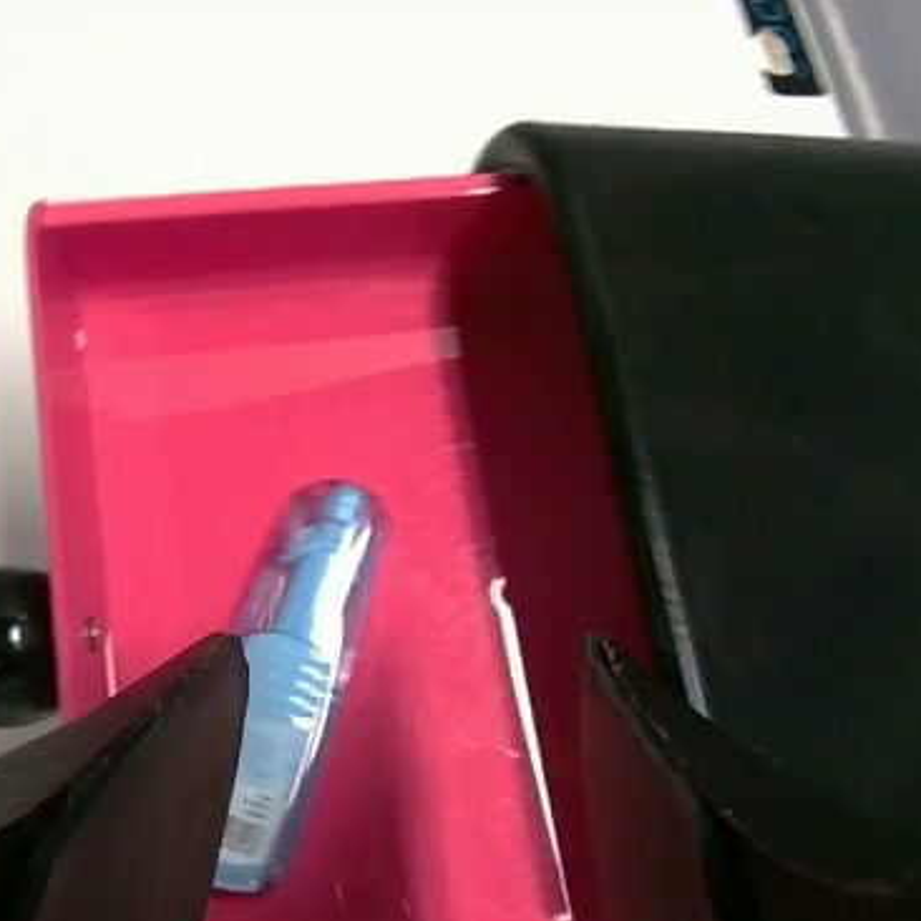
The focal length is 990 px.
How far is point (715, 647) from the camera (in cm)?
17.0
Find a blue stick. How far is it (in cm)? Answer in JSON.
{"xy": [293, 690], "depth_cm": 19.8}
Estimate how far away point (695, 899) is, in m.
0.08
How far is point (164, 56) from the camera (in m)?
0.39
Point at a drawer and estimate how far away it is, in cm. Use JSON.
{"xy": [325, 310], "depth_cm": 23.0}
